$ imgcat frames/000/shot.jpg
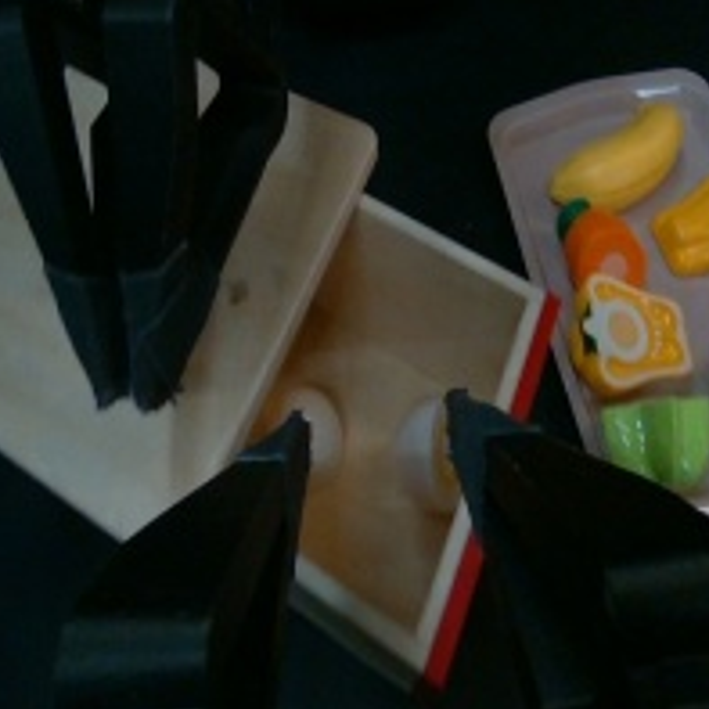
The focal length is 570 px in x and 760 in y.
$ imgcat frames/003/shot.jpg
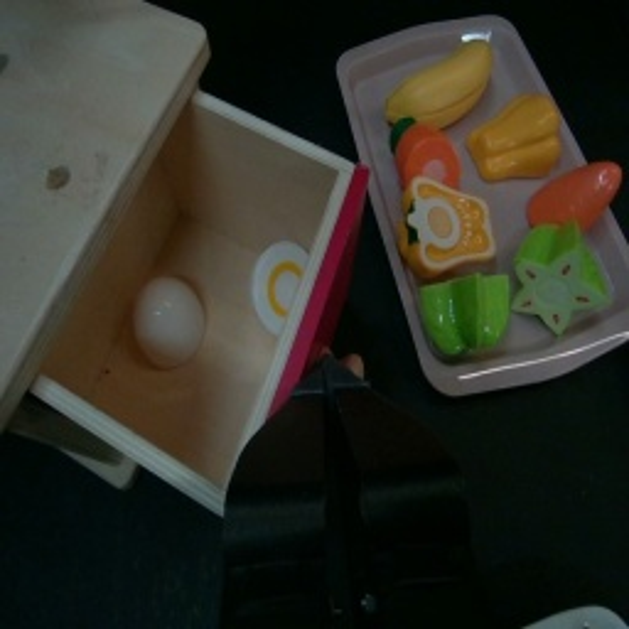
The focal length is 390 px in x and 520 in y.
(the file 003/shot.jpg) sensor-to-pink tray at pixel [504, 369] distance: 9.3 inches
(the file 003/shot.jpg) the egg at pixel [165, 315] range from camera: 8.3 inches
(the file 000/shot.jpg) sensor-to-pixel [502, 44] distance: 17.1 inches
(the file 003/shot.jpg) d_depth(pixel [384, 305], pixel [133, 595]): 2.2 inches
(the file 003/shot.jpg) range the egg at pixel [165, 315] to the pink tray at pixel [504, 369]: 7.9 inches
